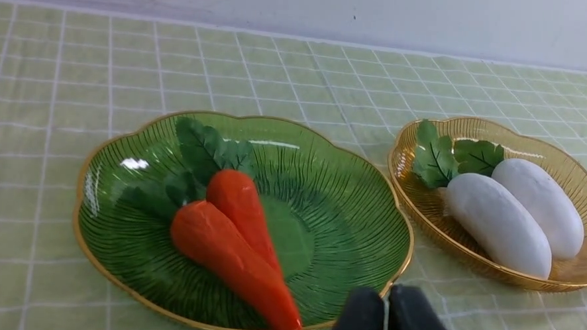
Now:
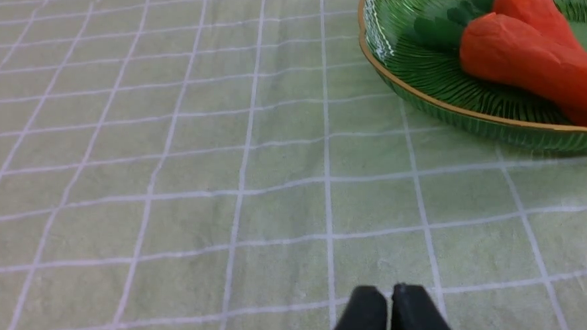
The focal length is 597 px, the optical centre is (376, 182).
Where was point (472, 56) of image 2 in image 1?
[180, 238]
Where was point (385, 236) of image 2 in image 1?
out of view
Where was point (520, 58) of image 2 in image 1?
[215, 255]
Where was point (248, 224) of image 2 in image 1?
out of view
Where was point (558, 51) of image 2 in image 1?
[244, 257]
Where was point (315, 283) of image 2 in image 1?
out of view
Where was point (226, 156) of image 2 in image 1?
out of view
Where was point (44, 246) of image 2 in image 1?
out of view
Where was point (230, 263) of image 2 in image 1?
out of view
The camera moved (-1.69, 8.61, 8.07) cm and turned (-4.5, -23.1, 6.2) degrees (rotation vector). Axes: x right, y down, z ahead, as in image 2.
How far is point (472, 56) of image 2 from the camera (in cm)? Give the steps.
Match in image 1: (180, 238)
Lens distortion: small
Corrected for the turn = (180, 238) rotated by (4.5, 23.1, -6.2) degrees = (432, 196)
Shift in y = 196 − 56 = 140 px
Pixels from centre = 196 − 182 = 14 px
Depth = (focal length × move down − pixels from centre × move ahead) ÷ shift = (597 × 8.61 − 14 × 8.07) ÷ 140 = (5140.17 − 112.98) ÷ 140 = 5027.19 ÷ 140 = 35.9 cm
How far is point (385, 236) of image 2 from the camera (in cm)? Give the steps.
Match in image 1: out of view, so can't triangulate
Estimated depth ≈ 29.2 cm
